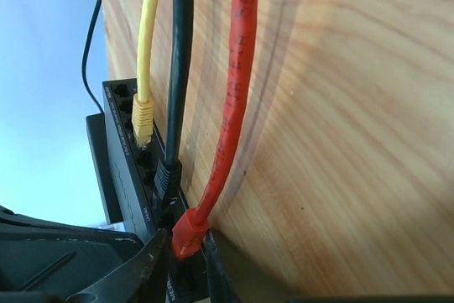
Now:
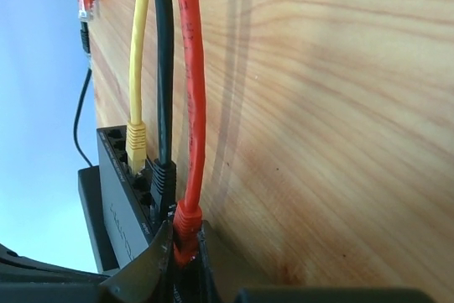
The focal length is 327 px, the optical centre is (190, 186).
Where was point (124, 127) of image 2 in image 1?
[134, 81]
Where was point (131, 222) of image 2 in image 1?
[136, 195]
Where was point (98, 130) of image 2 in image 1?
[104, 84]
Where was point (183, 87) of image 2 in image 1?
[201, 62]
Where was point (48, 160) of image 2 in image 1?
[55, 94]
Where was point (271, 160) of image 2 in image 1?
[294, 191]
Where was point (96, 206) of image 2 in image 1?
[103, 156]
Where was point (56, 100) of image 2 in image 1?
[63, 28]
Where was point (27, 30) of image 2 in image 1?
out of view
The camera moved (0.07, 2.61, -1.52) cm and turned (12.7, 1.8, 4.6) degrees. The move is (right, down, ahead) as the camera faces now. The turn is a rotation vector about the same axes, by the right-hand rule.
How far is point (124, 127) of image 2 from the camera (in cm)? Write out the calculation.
In image 1: (134, 81)
Lens distortion: small
With the camera's turn undone = (134, 81) rotated by (-12.7, -1.8, -4.6) degrees = (121, 161)
Parallax in y = 161 − 127 = 34 px
Pixels from centre = 161 − 186 = -25 px
Depth = (focal length × move down − pixels from centre × move ahead) / parallax = (327 × 2.61 − (-25) × (-1.52)) / 34 = (853.47 − 38) / 34 = 815.47 / 34 = 24.0 cm
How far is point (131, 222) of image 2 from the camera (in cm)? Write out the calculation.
In image 1: (136, 195)
Lens distortion: small
With the camera's turn undone = (136, 195) rotated by (-12.7, -1.8, -4.6) degrees = (127, 274)
Parallax in y = 274 − 222 = 52 px
Pixels from centre = 274 − 186 = 88 px
Depth = (focal length × move down − pixels from centre × move ahead) / parallax = (327 × 2.61 − 88 × (-1.52)) / 52 = (853.47 − (-133.76)) / 52 = 987.23 / 52 = 19.0 cm
